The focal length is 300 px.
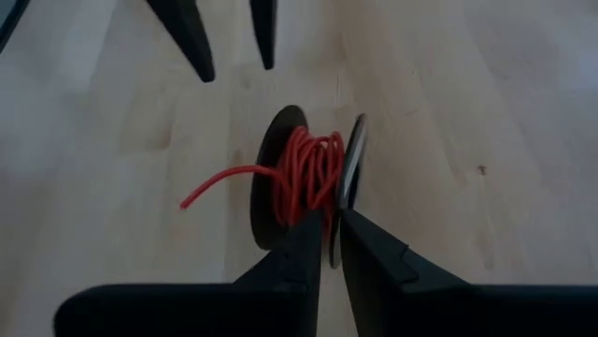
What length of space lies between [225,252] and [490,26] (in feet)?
0.760

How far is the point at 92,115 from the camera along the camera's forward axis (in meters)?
0.239

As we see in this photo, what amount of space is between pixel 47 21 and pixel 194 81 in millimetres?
223

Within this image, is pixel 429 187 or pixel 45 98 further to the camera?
pixel 45 98

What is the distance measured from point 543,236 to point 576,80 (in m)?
0.104

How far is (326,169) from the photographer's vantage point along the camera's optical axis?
0.126 m

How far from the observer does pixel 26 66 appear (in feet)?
0.937

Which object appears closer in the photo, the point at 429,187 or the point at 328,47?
the point at 429,187

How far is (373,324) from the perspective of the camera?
0.238ft

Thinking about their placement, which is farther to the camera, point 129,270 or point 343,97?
point 343,97

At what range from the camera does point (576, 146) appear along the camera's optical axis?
162 millimetres

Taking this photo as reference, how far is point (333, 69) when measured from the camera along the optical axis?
0.713 ft

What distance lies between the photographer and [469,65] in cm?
19.9

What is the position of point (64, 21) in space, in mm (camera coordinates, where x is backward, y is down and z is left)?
(-312, -154, 246)

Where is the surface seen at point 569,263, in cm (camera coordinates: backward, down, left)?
(-13.8, 4.2, -12.3)

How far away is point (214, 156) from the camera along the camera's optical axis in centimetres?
19.9

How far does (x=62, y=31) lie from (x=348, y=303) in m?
0.372
